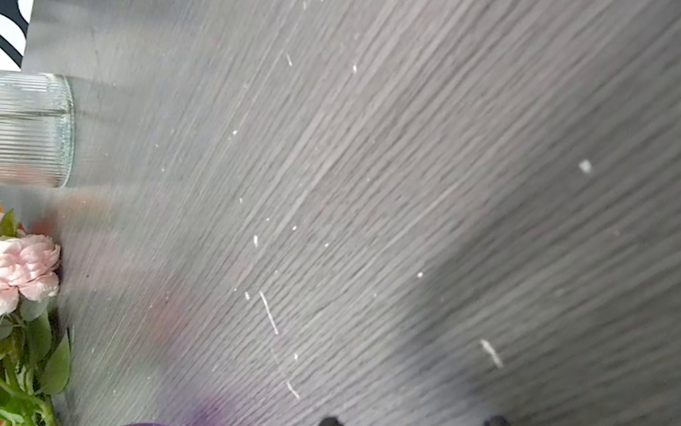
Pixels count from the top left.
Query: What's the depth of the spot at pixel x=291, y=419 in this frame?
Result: 0.160 m
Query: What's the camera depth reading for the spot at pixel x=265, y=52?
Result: 0.164 m
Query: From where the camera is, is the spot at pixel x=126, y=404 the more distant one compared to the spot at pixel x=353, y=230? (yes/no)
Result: yes
